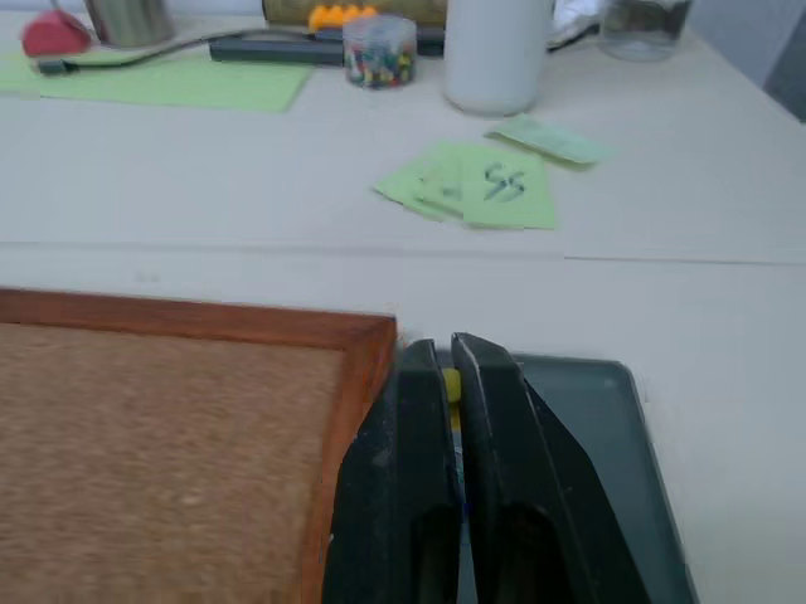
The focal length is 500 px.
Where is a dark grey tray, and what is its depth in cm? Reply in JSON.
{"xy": [592, 415], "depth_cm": 17.8}
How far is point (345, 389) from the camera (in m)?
0.17
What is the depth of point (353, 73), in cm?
39.5
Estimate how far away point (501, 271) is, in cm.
24.3
